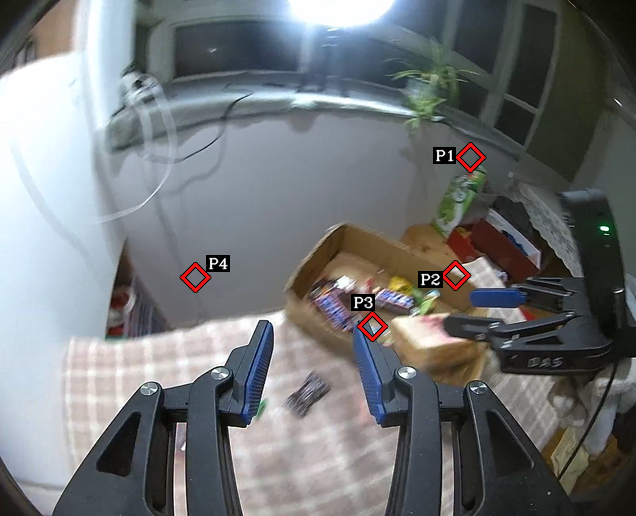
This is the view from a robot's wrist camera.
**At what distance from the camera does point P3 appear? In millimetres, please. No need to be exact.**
Depth: 312 mm.

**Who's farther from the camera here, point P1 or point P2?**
It's point P1.

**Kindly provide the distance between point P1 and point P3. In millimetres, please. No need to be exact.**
~804 mm

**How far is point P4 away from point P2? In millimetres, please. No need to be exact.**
Around 725 mm.

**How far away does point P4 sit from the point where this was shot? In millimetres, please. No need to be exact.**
The camera is 733 mm from point P4.

